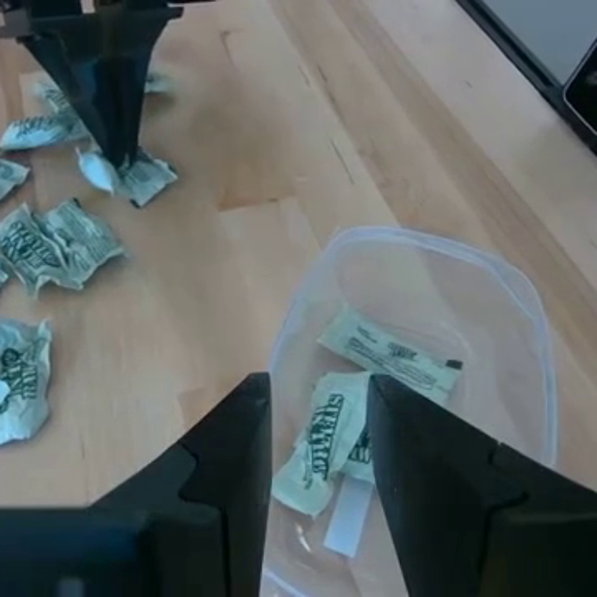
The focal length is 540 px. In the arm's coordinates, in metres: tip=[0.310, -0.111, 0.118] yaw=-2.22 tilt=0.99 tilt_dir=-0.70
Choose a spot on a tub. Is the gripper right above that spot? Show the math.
Tub: pixel (518, 332)
Where the gripper would land: (281, 534)
Error right in the image ≈ 0.113 m
Error up in the image ≈ 0.089 m
Image right, in the arm's axes = (cos(yaw), sin(yaw)) = (cos(-2.22), sin(-2.22)) = (-0.605, -0.797)
Image up, in the arm's axes = (-sin(yaw), cos(yaw)) = (0.797, -0.605)
Move = error right × image right + error up × image up = 0.113 × (-0.605, -0.797) + 0.089 × (0.797, -0.605) = (0.003, -0.144) m
Target = tip + move = (0.310, -0.111) + (0.003, -0.144) = (0.313, -0.255) m
Distance to move = √(0.003² + (-0.144)²) = 0.144 m
Lined up (within 0.02 m)? 0.144 ≥ 0.02, so no
